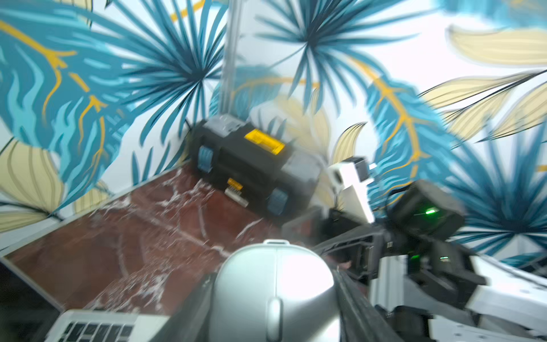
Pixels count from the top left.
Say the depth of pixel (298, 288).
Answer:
0.083 metres.
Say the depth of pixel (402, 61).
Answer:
0.459 metres.
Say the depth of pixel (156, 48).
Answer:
0.479 metres.
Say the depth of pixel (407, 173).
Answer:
0.554 metres.
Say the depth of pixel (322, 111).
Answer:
0.602 metres.
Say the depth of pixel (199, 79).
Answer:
0.633 metres.
